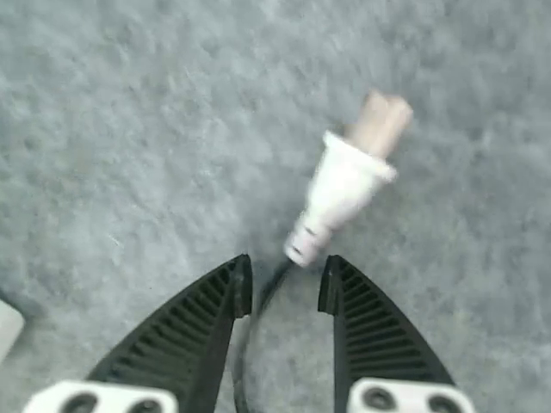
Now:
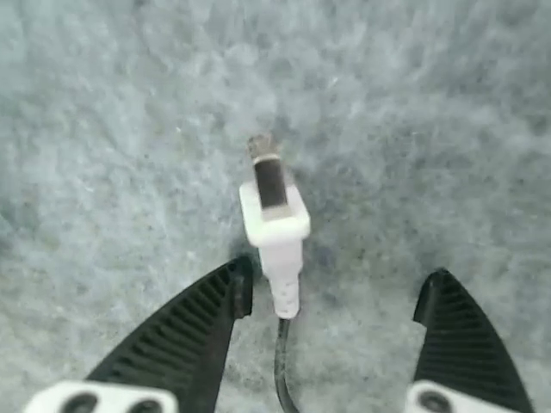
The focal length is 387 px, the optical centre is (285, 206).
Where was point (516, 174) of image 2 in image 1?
[470, 175]
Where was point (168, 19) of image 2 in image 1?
[179, 96]
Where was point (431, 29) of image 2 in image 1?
[374, 76]
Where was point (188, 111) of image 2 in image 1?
[199, 164]
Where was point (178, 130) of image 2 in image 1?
[192, 180]
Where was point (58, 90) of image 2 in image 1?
[93, 163]
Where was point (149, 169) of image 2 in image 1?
[169, 218]
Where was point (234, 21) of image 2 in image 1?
[229, 91]
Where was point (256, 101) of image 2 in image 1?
[252, 148]
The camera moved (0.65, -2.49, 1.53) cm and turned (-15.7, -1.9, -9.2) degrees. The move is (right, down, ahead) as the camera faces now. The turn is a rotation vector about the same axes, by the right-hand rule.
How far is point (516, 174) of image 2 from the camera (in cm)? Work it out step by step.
Same point in image 1: (470, 175)
Lens distortion: small
Without the rotation = (470, 175) rotated by (15.7, 1.9, 9.2) degrees = (508, 96)
Shift in y = 96 - 174 = -78 px
Pixels from centre = 96 - 206 = -110 px
Depth = (focal length × move down - pixels from centre × move ahead) / shift = (387 × (-2.49) - (-110) × 1.53) / (-78) = (-963.63 - (-168.3)) / (-78) = -795.33 / (-78) = 10.2 cm
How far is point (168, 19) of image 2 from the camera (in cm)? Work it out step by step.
Same point in image 1: (179, 96)
Lens distortion: small
Without the rotation = (179, 96) rotated by (15.7, 1.9, 9.2) degrees = (210, -47)
Shift in y = -47 - 19 = -66 px
Pixels from centre = -47 - 206 = -253 px
Depth = (focal length × move down - pixels from centre × move ahead) / shift = (387 × (-2.49) - (-253) × 1.53) / (-66) = (-963.63 - (-387.09)) / (-66) = -576.54 / (-66) = 8.7 cm
